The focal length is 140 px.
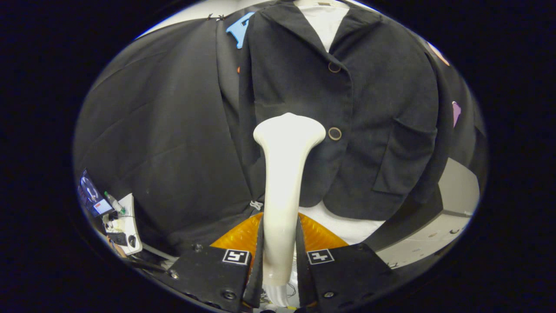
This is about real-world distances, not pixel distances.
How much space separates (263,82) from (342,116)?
0.167 metres

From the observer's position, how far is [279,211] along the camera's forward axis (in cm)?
11.5

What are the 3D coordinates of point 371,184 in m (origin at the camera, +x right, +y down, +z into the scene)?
(0.160, 0.053, 0.208)

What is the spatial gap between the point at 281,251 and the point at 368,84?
25.7 centimetres

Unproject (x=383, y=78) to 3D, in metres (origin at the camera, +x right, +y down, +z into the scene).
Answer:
(0.151, -0.137, 0.129)

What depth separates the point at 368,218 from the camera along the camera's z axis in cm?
22.5

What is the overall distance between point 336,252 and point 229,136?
3.231 feet

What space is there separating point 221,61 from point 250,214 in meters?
1.608

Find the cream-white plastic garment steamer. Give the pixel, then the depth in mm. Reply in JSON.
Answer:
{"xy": [285, 182], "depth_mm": 127}

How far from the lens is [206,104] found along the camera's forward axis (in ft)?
2.329

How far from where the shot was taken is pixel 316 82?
7.47 inches

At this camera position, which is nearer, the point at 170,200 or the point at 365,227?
the point at 365,227

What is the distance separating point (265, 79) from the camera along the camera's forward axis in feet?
0.755

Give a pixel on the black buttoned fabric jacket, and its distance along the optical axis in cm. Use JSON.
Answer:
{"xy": [369, 113], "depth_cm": 16.9}

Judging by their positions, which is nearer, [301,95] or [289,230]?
[289,230]

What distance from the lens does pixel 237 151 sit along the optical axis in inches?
40.78

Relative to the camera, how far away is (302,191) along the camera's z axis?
274mm

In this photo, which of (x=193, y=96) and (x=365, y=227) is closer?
(x=365, y=227)

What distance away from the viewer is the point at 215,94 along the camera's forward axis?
2.375ft
